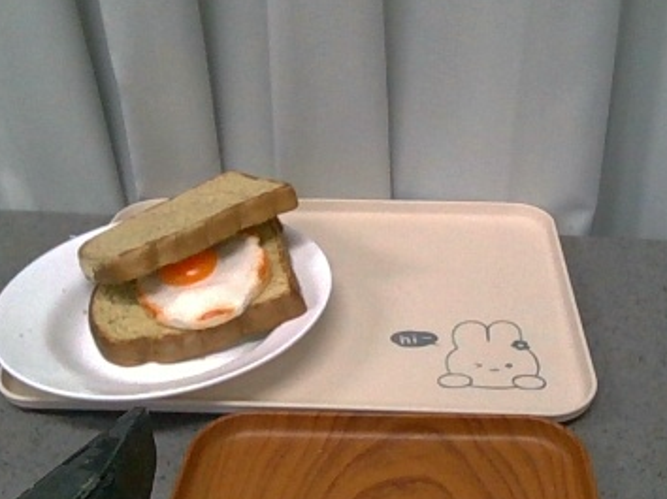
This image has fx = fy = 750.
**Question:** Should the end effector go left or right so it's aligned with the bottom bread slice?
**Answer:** The answer is left.

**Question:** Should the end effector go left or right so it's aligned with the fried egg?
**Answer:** The answer is left.

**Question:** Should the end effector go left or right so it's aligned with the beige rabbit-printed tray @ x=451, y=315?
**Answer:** The answer is right.

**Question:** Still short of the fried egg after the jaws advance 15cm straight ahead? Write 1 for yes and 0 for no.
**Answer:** 1

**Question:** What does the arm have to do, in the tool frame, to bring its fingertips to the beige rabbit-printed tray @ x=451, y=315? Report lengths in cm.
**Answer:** It's 3.6cm to the right, 23.7cm down and 37.1cm forward.

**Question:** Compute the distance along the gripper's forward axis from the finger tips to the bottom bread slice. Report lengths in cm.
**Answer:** Around 31.0cm to go.

